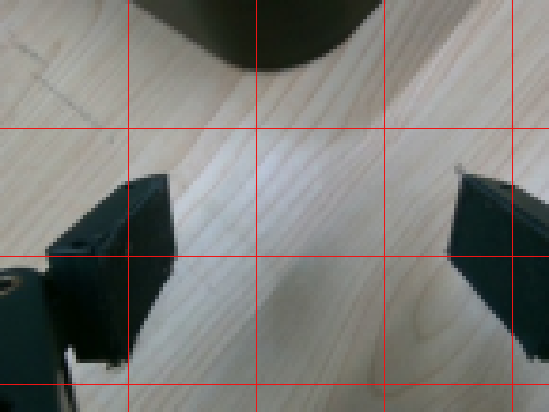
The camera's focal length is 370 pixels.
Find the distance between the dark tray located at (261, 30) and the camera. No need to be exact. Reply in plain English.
Depth: 5 in.

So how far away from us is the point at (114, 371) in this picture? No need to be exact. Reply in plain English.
That's 5 in.

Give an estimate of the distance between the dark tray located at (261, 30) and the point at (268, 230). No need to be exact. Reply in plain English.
~3 in

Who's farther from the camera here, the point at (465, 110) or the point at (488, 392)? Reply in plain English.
the point at (465, 110)

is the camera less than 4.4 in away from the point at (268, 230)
no

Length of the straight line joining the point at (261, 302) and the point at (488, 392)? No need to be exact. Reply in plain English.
It's about 3 in.

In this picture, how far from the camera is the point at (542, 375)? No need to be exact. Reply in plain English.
Somewhere near 4 in.

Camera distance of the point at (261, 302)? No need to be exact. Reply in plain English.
I'd estimate 5 in.

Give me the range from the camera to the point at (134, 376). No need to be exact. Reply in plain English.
Close to 5 in.

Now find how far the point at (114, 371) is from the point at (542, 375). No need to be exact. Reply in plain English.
Close to 6 in.

